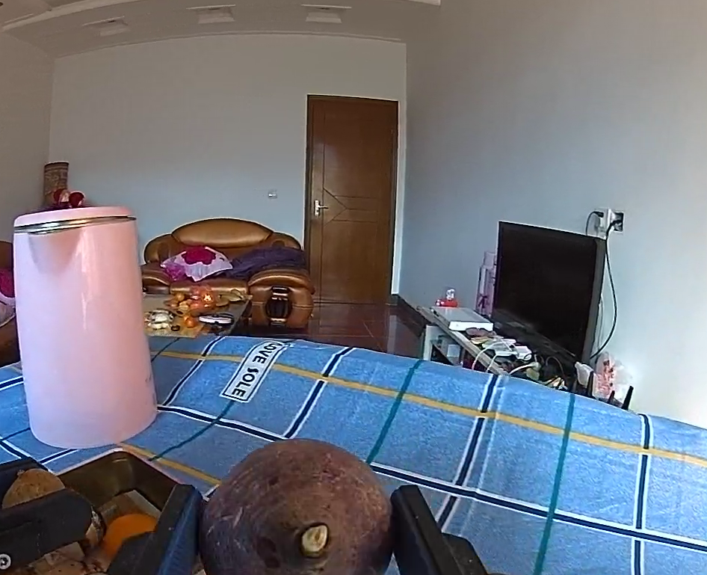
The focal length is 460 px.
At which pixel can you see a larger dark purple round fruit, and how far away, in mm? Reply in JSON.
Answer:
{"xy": [297, 533], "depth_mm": 86}

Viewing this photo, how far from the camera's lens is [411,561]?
8.7 cm

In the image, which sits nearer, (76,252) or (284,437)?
(76,252)

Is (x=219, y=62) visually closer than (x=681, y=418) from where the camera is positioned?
No

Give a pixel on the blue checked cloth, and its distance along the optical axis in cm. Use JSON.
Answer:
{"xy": [550, 460], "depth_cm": 33.5}

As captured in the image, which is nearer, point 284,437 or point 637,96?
point 284,437

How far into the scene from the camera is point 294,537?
8.6 cm

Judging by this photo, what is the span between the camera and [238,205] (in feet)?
13.92

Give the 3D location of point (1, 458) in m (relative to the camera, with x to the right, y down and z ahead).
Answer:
(-0.314, 0.140, 0.301)

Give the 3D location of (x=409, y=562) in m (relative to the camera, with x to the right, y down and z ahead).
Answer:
(0.014, 0.060, 0.088)

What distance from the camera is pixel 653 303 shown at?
132.7cm

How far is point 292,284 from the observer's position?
344.2 centimetres

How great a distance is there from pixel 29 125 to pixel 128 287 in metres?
4.46

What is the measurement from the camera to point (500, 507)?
1.005 feet

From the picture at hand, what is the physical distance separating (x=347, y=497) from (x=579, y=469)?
0.31m

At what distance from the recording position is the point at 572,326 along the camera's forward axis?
1544mm

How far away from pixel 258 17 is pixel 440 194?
2.34 m

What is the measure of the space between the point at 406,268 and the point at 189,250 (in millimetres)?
2053

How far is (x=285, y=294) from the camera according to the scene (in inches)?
133.58
